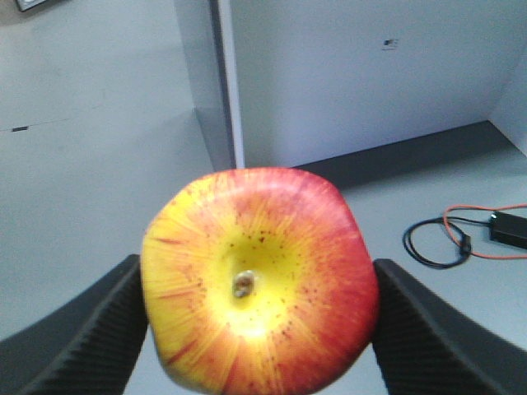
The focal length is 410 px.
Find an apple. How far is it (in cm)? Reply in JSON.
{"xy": [258, 280], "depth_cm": 10.3}
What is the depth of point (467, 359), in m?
0.070
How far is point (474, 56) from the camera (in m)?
1.398
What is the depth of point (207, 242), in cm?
10.2
